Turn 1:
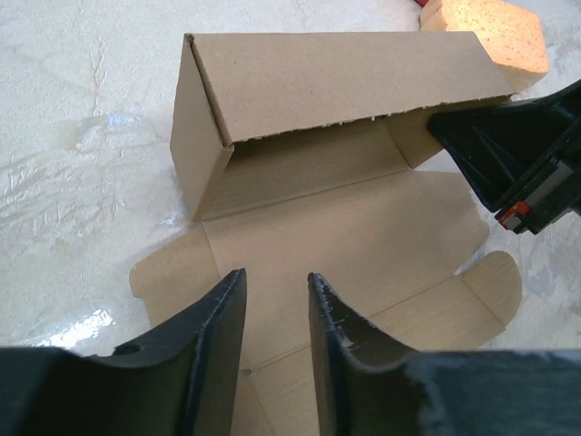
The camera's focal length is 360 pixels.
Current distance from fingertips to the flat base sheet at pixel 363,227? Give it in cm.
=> 13 centimeters
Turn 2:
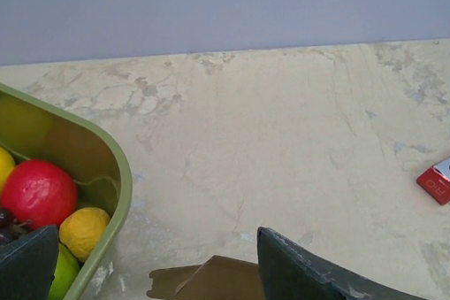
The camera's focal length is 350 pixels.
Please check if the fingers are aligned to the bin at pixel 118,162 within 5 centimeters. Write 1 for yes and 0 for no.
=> 0
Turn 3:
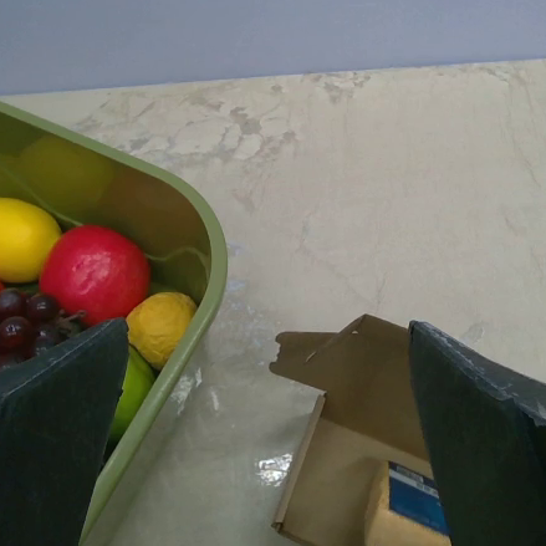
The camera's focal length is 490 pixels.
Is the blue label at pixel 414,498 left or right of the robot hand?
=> right
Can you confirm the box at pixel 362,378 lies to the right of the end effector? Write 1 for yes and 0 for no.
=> 1
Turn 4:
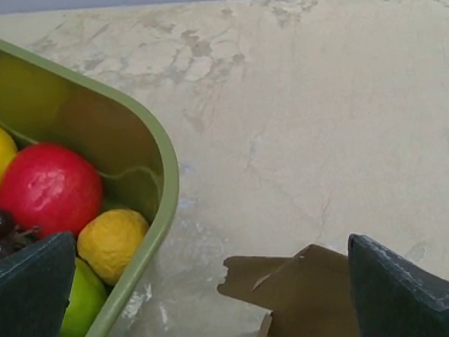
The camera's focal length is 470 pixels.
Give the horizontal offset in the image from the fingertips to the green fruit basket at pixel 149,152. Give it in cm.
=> 5 centimeters to the left
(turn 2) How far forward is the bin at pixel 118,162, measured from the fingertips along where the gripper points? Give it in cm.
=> 12 centimeters
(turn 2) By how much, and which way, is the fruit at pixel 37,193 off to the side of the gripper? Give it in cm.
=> 13 centimeters to the left
